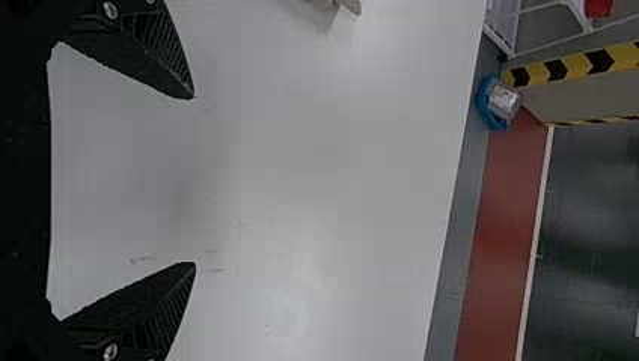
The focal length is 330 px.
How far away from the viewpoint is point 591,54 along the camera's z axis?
67.42 inches

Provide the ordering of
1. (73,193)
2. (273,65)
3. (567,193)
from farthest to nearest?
(567,193), (273,65), (73,193)

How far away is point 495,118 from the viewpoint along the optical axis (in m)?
2.005

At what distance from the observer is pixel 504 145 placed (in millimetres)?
2161

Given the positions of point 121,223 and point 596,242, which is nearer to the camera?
point 121,223

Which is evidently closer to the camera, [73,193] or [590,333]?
[73,193]

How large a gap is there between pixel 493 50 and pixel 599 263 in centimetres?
290.0

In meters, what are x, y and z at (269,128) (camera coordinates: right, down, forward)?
(-0.043, -0.040, 0.257)

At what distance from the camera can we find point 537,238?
98.49 inches

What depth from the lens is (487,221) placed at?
2.052 m

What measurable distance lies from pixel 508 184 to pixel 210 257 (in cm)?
238.5

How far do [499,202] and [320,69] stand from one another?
86.73 inches

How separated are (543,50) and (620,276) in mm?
3655

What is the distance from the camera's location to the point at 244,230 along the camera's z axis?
0.249m

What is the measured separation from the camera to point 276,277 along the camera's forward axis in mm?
266

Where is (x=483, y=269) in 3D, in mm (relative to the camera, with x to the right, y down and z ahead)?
(993, 571, 2037)

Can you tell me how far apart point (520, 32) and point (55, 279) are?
2.499m

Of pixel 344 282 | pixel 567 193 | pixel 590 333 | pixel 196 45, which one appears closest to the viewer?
pixel 196 45

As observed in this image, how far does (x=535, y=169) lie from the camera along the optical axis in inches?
97.02

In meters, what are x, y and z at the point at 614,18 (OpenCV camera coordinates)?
(1.478, -0.820, 1.661)

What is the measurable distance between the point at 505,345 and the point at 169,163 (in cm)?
269.8

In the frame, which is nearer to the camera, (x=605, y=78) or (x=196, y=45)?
(x=196, y=45)

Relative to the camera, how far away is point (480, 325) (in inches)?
79.72
